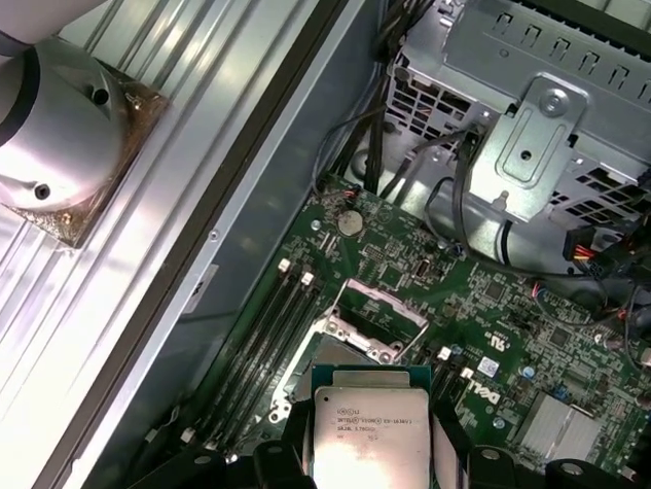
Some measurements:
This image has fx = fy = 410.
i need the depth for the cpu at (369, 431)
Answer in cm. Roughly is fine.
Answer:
14 centimeters
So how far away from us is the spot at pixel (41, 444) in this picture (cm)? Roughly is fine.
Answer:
35 centimeters
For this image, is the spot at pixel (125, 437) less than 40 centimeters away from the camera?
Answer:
yes
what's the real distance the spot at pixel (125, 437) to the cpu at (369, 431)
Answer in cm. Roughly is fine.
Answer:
17 centimeters
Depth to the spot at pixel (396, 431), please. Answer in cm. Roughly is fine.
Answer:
14 centimeters
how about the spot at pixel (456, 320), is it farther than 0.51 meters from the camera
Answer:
no
